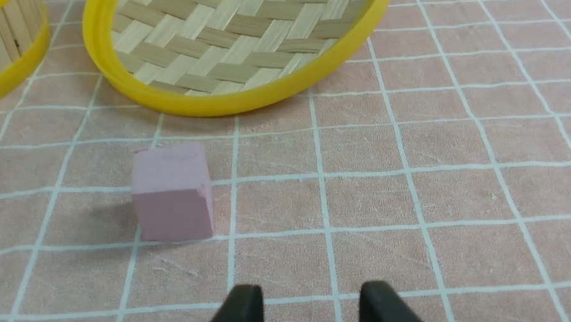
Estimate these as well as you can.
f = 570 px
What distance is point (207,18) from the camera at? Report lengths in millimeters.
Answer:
425 millimeters.
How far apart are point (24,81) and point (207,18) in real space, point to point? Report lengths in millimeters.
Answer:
137 millimeters.
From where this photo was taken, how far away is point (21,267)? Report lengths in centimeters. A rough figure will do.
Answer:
28 centimeters.
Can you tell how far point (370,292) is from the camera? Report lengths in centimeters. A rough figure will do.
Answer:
11 centimeters.
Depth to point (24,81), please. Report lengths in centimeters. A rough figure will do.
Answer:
41 centimeters.
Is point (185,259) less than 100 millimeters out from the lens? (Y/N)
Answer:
N.
